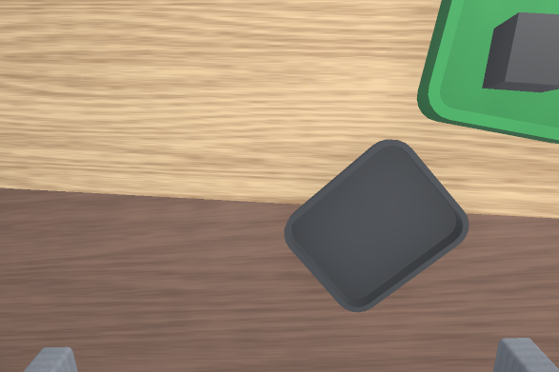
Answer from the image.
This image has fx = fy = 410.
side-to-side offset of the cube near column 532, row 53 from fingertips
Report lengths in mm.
Approximately 165 millimetres to the right.

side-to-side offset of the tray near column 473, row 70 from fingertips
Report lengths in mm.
Approximately 148 millimetres to the right.

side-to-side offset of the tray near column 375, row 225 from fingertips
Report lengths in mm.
Approximately 83 millimetres to the right.

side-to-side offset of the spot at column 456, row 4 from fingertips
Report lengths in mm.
Approximately 118 millimetres to the right.

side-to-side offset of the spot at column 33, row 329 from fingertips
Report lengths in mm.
Approximately 252 millimetres to the left.

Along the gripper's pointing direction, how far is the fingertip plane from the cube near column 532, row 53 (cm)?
About 20.8 centimetres, forward only.

